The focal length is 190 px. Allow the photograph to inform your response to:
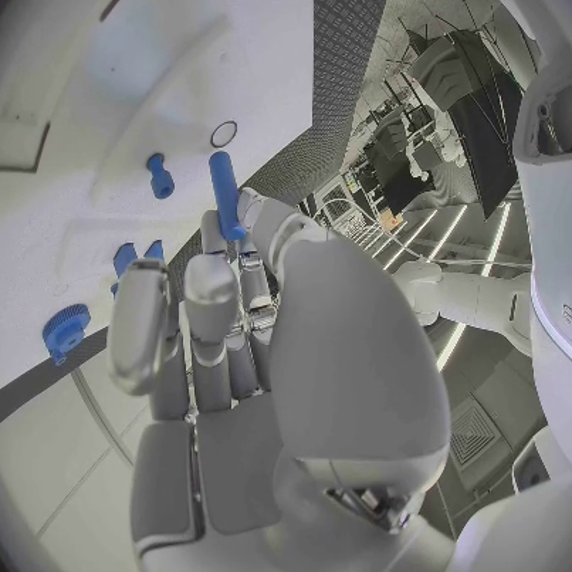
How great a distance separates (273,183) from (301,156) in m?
0.058

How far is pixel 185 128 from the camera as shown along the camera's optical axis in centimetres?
9.1

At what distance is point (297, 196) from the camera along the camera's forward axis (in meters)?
0.484

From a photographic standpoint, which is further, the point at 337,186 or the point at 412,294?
the point at 337,186

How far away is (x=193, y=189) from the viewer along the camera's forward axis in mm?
152

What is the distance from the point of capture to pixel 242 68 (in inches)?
3.23

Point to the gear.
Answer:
(63,330)

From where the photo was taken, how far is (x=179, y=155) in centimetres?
10.6

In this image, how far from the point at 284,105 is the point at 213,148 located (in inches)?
2.74

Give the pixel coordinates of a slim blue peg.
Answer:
[227,195]

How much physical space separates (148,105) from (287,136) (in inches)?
6.27

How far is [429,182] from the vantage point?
7.901ft

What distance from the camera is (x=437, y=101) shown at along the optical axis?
0.877 meters

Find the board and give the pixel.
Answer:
(61, 107)

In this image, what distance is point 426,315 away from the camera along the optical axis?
356 mm

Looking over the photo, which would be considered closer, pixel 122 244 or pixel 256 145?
pixel 122 244

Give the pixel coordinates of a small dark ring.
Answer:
(222, 132)

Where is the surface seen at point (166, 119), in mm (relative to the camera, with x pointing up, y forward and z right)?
(70, 76, -65)

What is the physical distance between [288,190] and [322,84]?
0.245m

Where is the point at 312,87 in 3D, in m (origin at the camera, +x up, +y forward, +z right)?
(0.146, 0.137, 0.023)

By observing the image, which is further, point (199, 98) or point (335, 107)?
point (335, 107)
